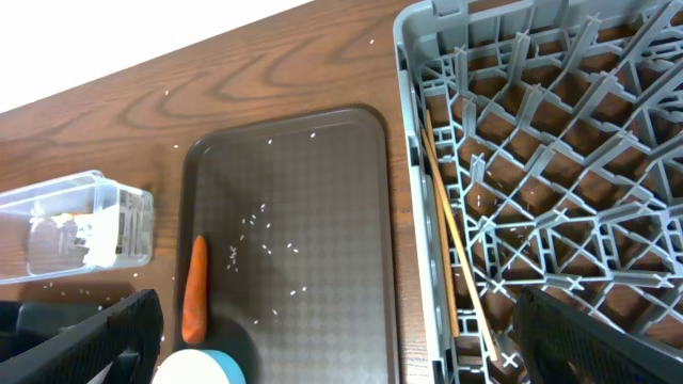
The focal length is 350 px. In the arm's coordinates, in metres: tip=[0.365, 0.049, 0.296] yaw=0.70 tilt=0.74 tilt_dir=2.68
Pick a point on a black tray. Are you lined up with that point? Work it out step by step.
Black tray: pixel (314, 175)
Spot straight below the gripper: (426, 289)
Error right in the picture ≈ -0.143 m
Error up in the picture ≈ 0.135 m
Picture right, in the arm's axes = (cos(yaw), sin(yaw)) = (cos(0.70), sin(0.70)) = (0.765, 0.644)
Picture up, in the arm's axes = (-sin(yaw), cos(yaw)) = (-0.644, 0.765)
Move = error right × picture right + error up × picture up = -0.143 × (0.765, 0.644) + 0.135 × (-0.644, 0.765) = (-0.196, 0.011) m
Target = tip + move = (0.365, 0.049) + (-0.196, 0.011) = (0.169, 0.060) m
Distance to move = √((-0.196)² + 0.011²) = 0.196 m
Lined up (within 0.02 m)? 0.196 ≥ 0.02, so no
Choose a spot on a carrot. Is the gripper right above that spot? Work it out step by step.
Carrot: pixel (195, 316)
Spot straight below the gripper: (426, 289)
Error right in the picture ≈ -0.297 m
Error up in the picture ≈ -0.042 m
Picture right, in the arm's axes = (cos(yaw), sin(yaw)) = (cos(0.70), sin(0.70)) = (0.765, 0.644)
Picture up, in the arm's axes = (-sin(yaw), cos(yaw)) = (-0.644, 0.765)
Move = error right × picture right + error up × picture up = -0.297 × (0.765, 0.644) + (-0.042) × (-0.644, 0.765) = (-0.200, -0.223) m
Target = tip + move = (0.365, 0.049) + (-0.200, -0.223) = (0.165, -0.174) m
Distance to move = √((-0.200)² + (-0.223)²) = 0.300 m
Lined up (within 0.02 m)? 0.300 ≥ 0.02, so no
